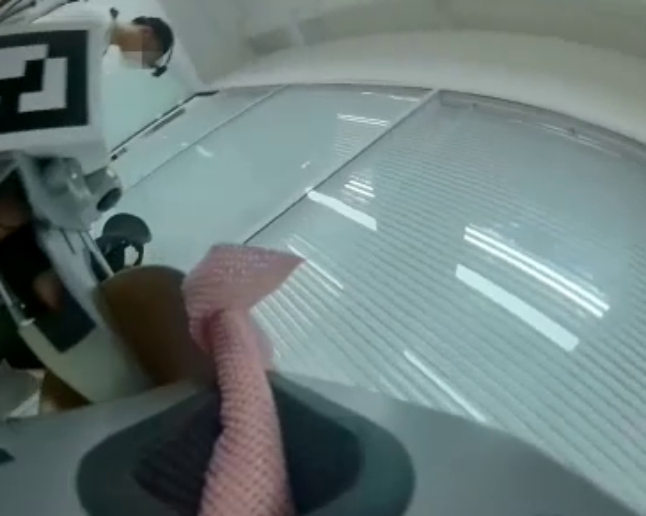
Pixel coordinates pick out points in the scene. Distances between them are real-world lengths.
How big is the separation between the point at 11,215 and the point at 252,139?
1.23m

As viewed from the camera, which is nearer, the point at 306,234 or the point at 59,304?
the point at 59,304

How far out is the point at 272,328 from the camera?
0.53m

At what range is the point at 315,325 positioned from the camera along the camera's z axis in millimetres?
522

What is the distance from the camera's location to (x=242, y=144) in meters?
1.14

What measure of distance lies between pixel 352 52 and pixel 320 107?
939 millimetres

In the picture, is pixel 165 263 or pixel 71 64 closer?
pixel 71 64

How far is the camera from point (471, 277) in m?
0.52

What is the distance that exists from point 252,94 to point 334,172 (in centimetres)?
136.8

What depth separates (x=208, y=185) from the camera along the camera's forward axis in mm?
962

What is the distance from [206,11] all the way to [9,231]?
3.56 metres

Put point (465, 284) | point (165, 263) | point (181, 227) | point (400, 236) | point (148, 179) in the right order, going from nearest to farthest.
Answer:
point (465, 284), point (400, 236), point (165, 263), point (181, 227), point (148, 179)

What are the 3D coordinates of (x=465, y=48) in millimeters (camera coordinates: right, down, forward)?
(881, -1144, 1257)

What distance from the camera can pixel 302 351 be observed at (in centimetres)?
49.1

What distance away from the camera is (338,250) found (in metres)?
0.63

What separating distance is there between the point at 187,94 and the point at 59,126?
3379 millimetres

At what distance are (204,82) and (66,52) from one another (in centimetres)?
340.4

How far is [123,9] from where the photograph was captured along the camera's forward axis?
5.098 feet

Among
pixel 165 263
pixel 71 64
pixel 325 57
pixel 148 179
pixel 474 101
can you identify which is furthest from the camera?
pixel 325 57

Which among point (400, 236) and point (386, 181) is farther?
point (386, 181)

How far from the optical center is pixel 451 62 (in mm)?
1152

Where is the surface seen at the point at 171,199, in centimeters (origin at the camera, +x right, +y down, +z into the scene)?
(-62.5, -24.5, 97.5)

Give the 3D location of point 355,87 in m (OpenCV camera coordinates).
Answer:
(0.204, -0.863, 1.254)
